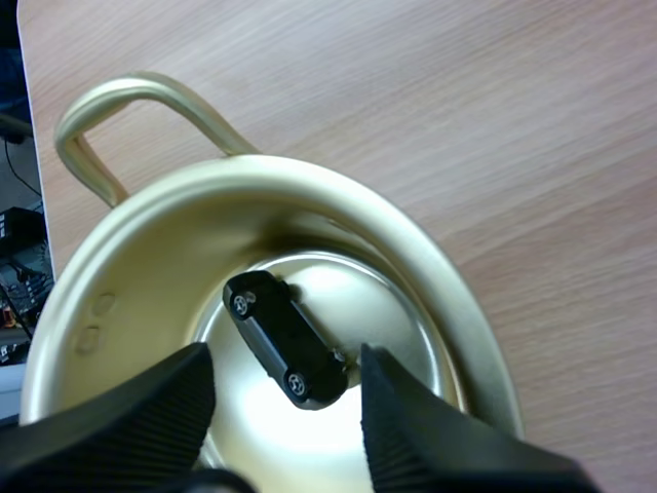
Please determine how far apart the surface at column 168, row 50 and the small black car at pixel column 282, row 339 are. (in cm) 19.2 cm.
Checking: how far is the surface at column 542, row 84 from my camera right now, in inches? 6.4 in.
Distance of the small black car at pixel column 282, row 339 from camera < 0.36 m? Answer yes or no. Yes.
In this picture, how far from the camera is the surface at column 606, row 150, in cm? 15.1 cm.
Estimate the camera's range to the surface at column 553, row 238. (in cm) 15.4 cm.
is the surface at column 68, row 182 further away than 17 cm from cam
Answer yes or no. Yes.
